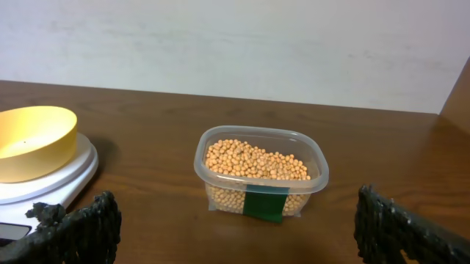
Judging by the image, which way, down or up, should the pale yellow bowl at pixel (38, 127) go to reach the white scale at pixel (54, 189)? Down
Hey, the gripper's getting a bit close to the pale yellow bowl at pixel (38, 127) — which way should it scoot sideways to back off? Right
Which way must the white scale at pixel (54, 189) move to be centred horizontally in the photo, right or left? Right
